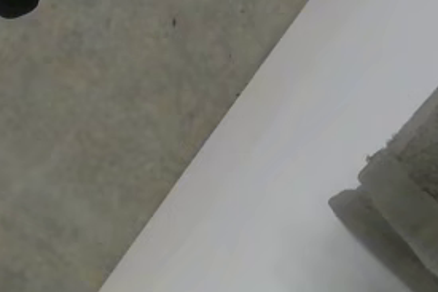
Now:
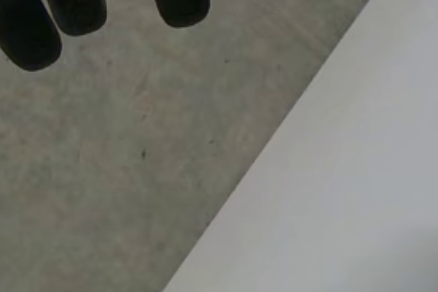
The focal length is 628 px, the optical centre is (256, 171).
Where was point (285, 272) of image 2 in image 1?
[318, 120]
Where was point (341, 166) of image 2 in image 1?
[377, 19]
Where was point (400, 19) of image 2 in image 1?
out of view
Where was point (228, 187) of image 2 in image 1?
[258, 58]
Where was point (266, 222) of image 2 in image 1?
[298, 82]
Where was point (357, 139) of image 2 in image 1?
out of view
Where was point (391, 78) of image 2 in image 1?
out of view
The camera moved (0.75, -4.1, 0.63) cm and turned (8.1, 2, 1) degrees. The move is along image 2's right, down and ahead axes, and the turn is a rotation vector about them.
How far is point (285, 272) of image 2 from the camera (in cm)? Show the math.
Same point in image 1: (318, 120)
Lens distortion: small
With the camera's turn undone = (318, 120) rotated by (-8.1, -2, -1) degrees = (296, 208)
Shift in y = 208 - 272 = -64 px
Pixels from centre = 208 - 171 = 37 px
Depth = (focal length * move down - pixels from centre * move ahead) / shift = (628 * (-4.1) - 37 * 0.63) / (-64) = (-2574.8 - 23.31) / (-64) = -2598.11 / (-64) = 40.6 cm
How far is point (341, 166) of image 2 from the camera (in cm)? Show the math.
Same point in image 1: (377, 19)
Lens distortion: small
With the camera's turn undone = (377, 19) rotated by (-8.1, -2, -1) degrees = (350, 109)
Shift in y = 109 - 166 = -57 px
Pixels from centre = 109 - 171 = -62 px
Depth = (focal length * move down - pixels from centre * move ahead) / shift = (628 * (-4.1) - (-62) * 0.63) / (-57) = (-2574.8 - (-39.06)) / (-57) = -2535.74 / (-57) = 44.5 cm
